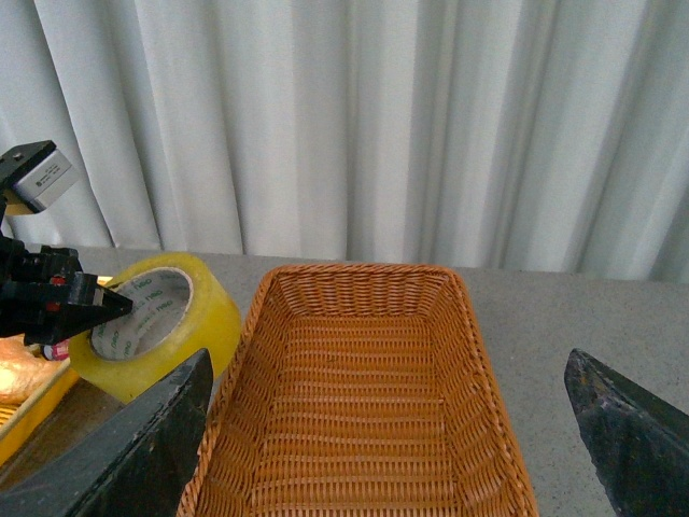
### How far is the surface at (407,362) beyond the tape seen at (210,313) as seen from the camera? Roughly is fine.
About 0.18 metres.

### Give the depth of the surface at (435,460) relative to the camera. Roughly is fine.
About 0.38 metres.

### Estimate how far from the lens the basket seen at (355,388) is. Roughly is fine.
About 0.45 metres.

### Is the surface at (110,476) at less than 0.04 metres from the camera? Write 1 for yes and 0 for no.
0

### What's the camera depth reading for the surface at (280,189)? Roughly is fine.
About 0.64 metres.

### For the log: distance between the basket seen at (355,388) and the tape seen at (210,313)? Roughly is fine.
About 0.20 metres.

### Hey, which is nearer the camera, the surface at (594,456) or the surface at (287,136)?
The surface at (594,456).

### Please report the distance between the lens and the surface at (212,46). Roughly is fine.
About 0.55 metres.

